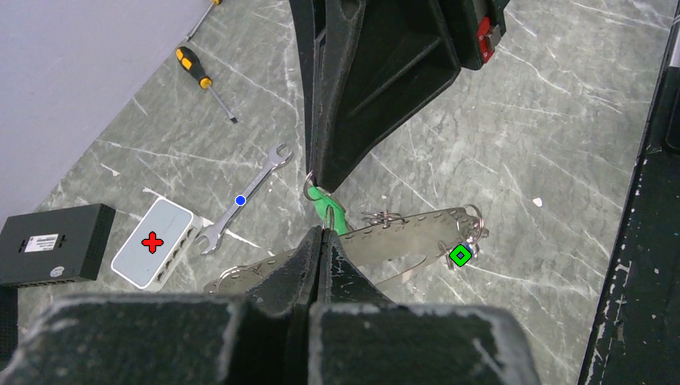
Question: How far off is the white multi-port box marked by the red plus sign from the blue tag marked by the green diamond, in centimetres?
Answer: 35.5 centimeters

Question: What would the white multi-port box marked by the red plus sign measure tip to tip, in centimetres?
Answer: 10.3 centimeters

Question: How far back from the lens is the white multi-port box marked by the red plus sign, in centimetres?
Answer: 41.7 centimeters

